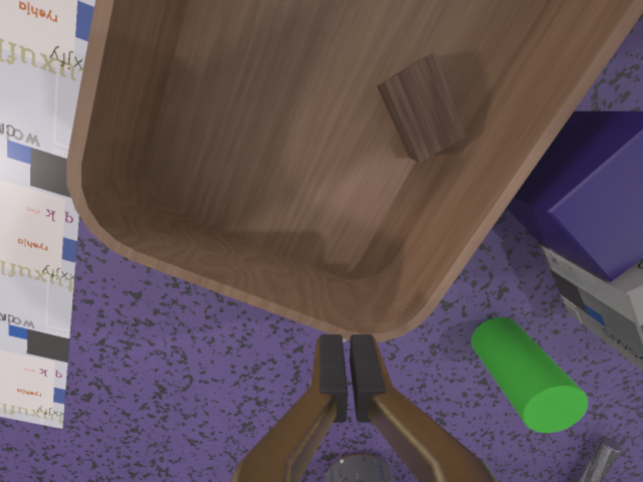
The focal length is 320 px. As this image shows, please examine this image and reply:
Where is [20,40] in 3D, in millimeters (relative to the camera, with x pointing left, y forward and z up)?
(133, 140, 88)

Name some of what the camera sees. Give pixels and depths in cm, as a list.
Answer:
- bin (311, 147): 15.8 cm
- block (422, 108): 13.8 cm
- cylinder (528, 377): 16.2 cm
- cube (589, 192): 12.3 cm
- bolt (601, 461): 24.3 cm

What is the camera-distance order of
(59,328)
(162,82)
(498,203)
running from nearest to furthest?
(498,203) → (162,82) → (59,328)

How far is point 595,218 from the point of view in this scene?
5.01 inches

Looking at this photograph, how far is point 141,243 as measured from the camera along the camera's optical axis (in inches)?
5.04

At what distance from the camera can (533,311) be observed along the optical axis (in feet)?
0.667

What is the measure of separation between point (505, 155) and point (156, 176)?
16.0 cm

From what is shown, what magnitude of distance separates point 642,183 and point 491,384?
0.161 meters

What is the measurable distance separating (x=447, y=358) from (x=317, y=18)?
0.694ft

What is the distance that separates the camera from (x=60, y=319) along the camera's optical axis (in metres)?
0.194

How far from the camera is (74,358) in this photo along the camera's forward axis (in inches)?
8.11

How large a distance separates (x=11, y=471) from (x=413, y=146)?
0.368m

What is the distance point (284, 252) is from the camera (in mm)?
179

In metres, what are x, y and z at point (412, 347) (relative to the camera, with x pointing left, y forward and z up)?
(-0.060, 0.211, -0.071)

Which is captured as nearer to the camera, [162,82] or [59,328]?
[162,82]

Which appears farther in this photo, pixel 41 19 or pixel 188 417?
pixel 188 417

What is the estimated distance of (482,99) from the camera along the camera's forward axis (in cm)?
15.3

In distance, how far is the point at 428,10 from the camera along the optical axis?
0.454 ft
